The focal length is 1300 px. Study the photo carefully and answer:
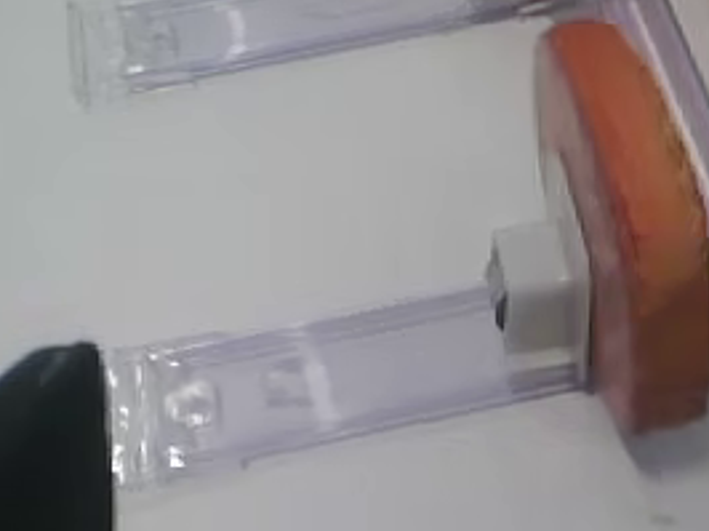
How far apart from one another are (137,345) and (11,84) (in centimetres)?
10.5

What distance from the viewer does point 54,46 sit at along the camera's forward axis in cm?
41.8

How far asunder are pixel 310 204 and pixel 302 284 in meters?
0.026

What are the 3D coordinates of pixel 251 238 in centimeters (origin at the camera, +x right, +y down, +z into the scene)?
(-2.9, -0.8, 37.5)

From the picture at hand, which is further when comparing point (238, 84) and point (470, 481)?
point (238, 84)

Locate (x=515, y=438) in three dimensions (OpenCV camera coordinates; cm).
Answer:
(4.1, 4.3, 33.8)

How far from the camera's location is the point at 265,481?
0.340 m

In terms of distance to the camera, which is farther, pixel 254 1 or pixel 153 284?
pixel 254 1

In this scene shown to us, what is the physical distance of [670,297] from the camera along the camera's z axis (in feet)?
0.859

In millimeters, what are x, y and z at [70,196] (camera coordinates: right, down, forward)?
(-83, -21, 389)

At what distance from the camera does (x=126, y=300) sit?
370 millimetres

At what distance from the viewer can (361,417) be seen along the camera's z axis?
345 mm

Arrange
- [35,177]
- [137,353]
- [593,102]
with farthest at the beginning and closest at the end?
[35,177] → [137,353] → [593,102]

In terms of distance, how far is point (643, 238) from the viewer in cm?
25.8

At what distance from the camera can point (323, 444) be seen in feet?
1.125

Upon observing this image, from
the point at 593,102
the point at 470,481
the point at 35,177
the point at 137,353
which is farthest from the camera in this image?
the point at 35,177

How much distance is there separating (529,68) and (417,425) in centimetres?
12.0

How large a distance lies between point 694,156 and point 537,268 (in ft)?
0.287

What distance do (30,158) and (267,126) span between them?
71 millimetres

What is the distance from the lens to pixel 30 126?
404mm

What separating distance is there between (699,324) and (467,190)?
120 millimetres

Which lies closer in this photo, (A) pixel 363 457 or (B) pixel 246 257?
(A) pixel 363 457

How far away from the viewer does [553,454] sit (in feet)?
1.099
